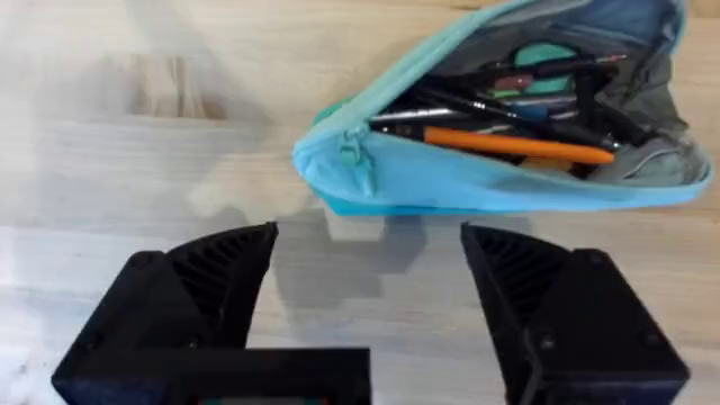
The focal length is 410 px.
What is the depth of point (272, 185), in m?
0.307
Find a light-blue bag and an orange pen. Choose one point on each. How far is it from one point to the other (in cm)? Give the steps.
Light-blue bag: pixel (495, 169), depth ~ 20.5 cm
Orange pen: pixel (518, 144), depth ~ 25.0 cm
Gap across the image ~ 3.3 cm
Depth gap = 25.0 - 20.5 = 4.5 cm
Total distance = sqrt(gap across the image**2 + depth gap**2) = sqrt(3.3**2 + 4.5**2) = 5.6 cm
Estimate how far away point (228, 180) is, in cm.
30.9
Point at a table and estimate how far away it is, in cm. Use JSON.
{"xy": [136, 135], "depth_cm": 31.4}
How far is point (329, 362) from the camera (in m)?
0.120
